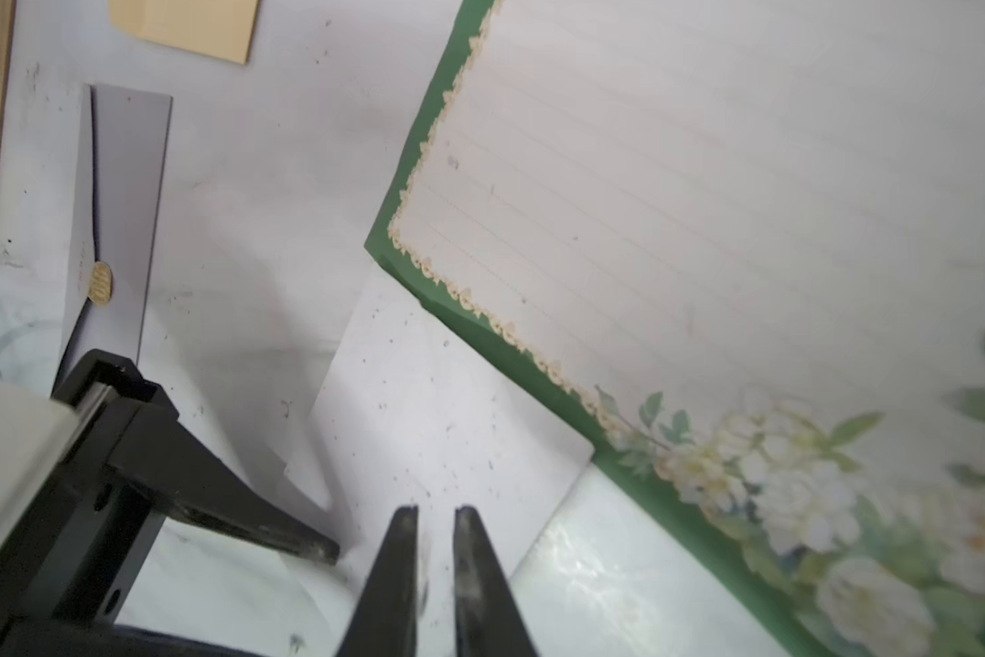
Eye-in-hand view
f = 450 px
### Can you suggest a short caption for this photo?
Robot gripper above decorative stationery

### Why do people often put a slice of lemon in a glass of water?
It adds a fresh, slightly sour flavour to the water.

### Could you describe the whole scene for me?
A camera looks down on a pale, speckled surface with several paper items on it, including a large lined sheet with a green border, a lacy edge and a floral print. A plain white piece sits partly under its edge, and a greyish envelope-like item with a small tan seal lies to the left. Dark gripper parts reach in from the left and the bottom.

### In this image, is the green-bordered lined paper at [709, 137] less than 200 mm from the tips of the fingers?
yes

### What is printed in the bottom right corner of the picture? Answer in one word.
Flowers

